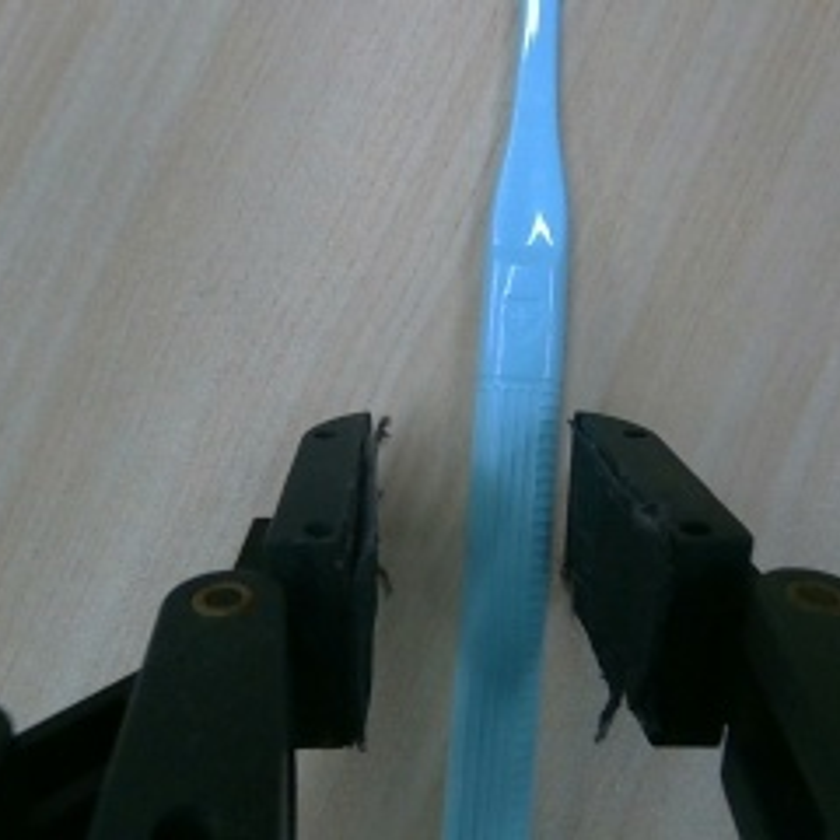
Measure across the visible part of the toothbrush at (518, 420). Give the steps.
Real size ≈ 1.1 cm
Endpoints: (476, 418), (553, 423)
Size in pixels = √((553 − 476)² + (423 − 418)²) = 77 px
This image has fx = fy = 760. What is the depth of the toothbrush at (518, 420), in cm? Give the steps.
Depth = focal length × real size / size in pixels = 760 × 1.1 / 77 = 10.9 cm
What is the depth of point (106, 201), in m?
0.118
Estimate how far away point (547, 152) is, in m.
0.113
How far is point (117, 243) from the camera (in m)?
0.117
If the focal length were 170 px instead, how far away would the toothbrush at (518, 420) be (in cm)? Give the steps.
Depth = focal length × real size / size in pixels = 170 × 1.1 / 77 = 2.4 cm
